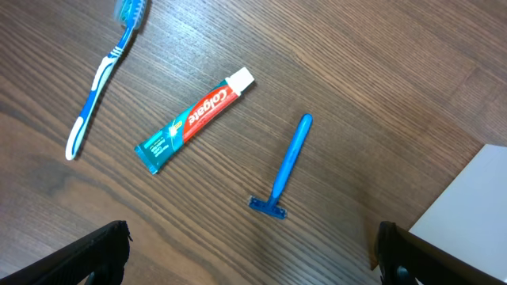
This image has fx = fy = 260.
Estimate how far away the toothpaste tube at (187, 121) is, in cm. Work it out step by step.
Physical size ≈ 14.2 cm
Endpoints: (143, 162), (246, 68)
Size in the image = √((246 - 143)² + (162 - 68)²) = 139 px
Depth = focal length × physical size / size in the image = 260 × 14.2 / 139 = 26.6 cm
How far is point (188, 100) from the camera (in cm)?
26.6
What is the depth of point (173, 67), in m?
0.26
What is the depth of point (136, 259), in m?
0.29
